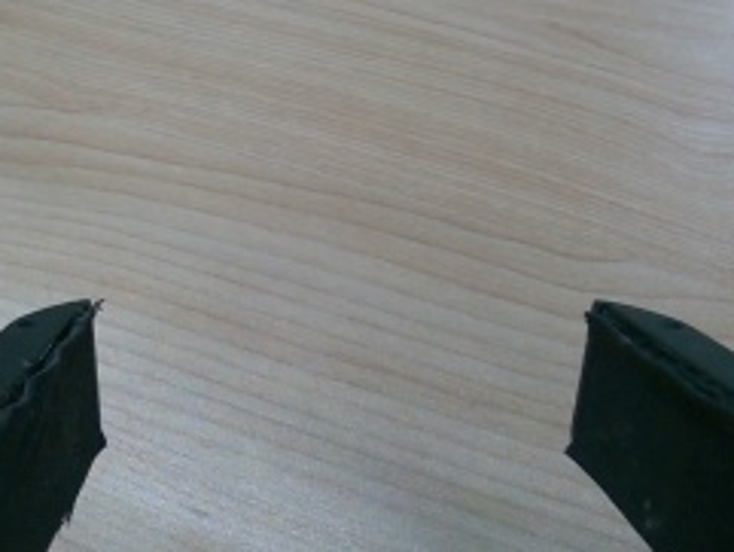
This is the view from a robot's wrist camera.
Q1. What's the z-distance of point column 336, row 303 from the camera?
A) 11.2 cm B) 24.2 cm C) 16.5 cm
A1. C) 16.5 cm

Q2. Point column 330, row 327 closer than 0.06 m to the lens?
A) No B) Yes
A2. A) No

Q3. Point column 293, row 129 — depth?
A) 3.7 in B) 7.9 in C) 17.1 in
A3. B) 7.9 in

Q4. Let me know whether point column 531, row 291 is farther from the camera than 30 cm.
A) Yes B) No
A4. B) No

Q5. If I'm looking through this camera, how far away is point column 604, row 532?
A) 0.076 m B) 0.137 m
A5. B) 0.137 m

